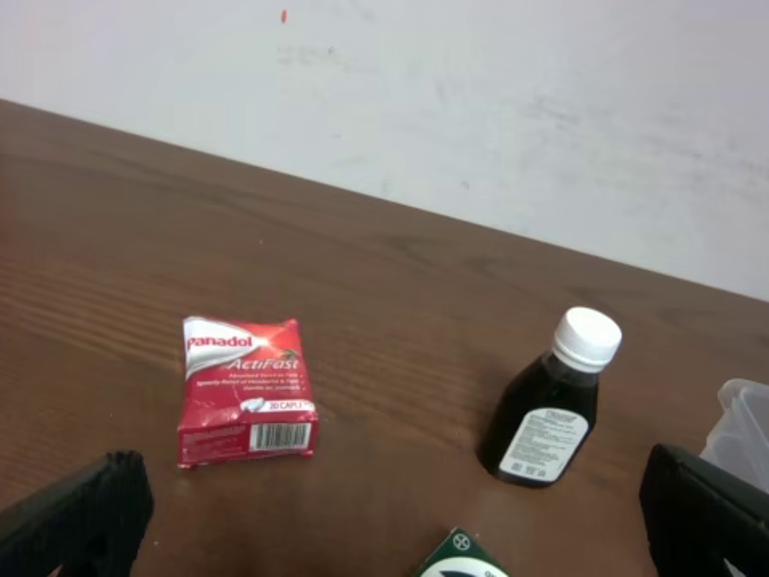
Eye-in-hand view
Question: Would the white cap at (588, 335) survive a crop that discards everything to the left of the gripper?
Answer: yes

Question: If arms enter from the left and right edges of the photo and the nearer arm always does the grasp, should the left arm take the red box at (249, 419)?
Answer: yes

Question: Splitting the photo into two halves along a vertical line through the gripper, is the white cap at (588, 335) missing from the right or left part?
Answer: left

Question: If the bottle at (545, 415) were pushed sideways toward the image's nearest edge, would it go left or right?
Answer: right

